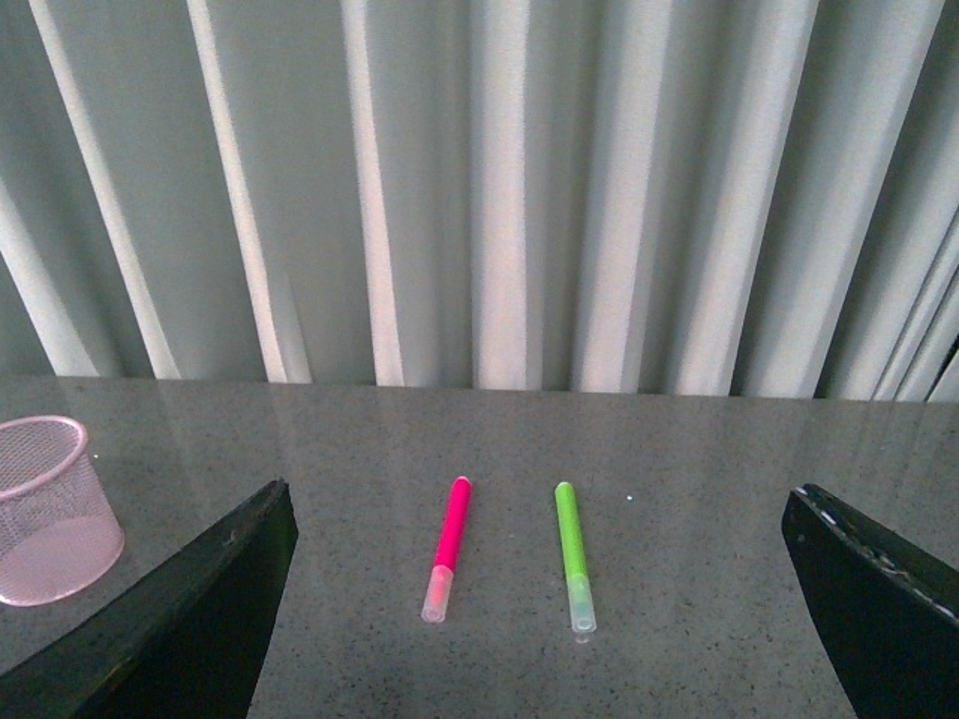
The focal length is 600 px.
[request] left/right distance from the fingertips to the pink pen
[reply] Approximately 0.034 m to the left.
[request] Looking at the wrist camera feed, what's the up/down separation between the pink pen and the gripper's pointing line?
[reply] About 0.261 m down.
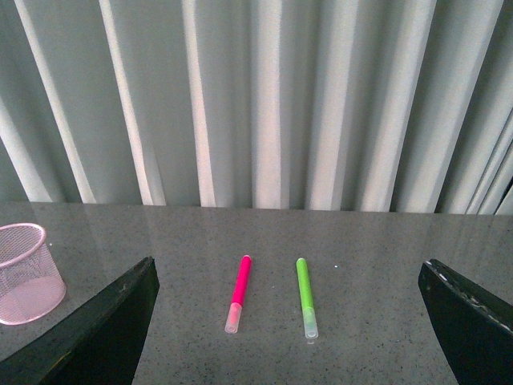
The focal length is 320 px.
[request] left/right distance from the fingertips to the pink pen
[reply] Approximately 0.035 m to the left.
[request] Looking at the wrist camera feed, what's the up/down separation between the pink pen and the gripper's pointing line?
[reply] About 0.263 m down.
